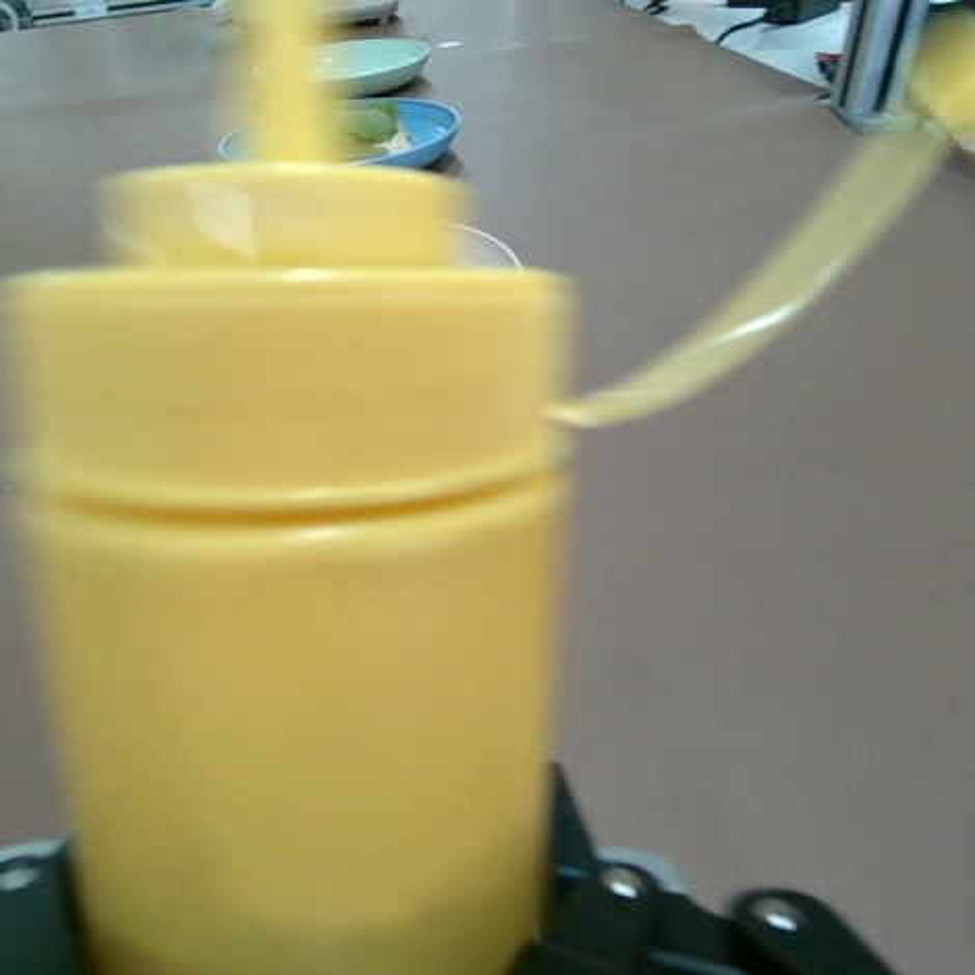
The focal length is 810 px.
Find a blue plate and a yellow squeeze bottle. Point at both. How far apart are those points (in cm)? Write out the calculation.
Blue plate: at (428, 144), depth ≈ 59.6 cm
Yellow squeeze bottle: at (289, 455), depth ≈ 9.2 cm
Offset in the image plane ≈ 26.3 cm
Depth offset = 59.6 - 9.2 = 50.4 cm
Straight-line distance = √(offset in the image plane² + depth offset²) = √(26.3² + 50.4²) = 56.8 cm
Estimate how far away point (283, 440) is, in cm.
9.2
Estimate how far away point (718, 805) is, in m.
0.203
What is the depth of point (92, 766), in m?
0.104
